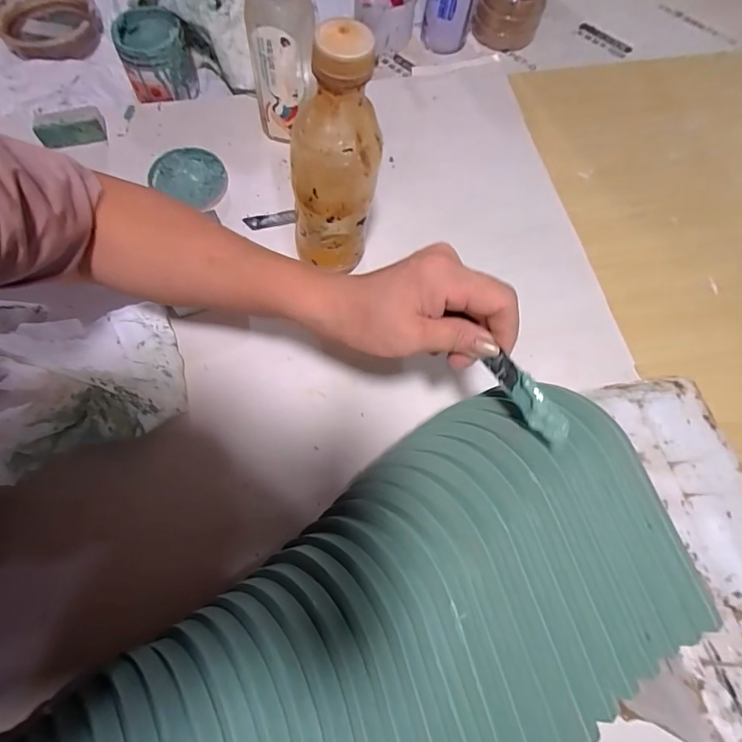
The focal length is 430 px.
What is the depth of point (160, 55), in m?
0.487
